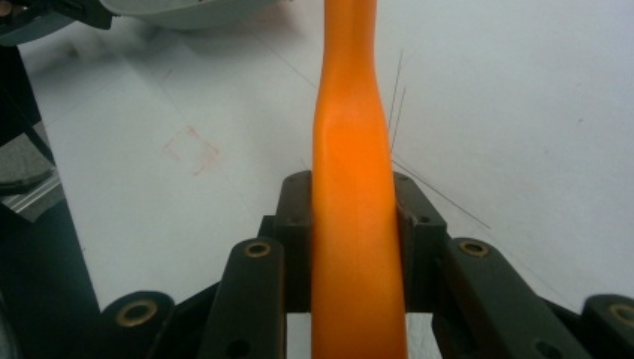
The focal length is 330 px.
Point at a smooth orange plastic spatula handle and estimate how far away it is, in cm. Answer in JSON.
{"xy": [358, 307], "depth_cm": 7.3}
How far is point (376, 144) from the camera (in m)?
0.092
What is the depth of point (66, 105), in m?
0.299
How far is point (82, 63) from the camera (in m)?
0.324
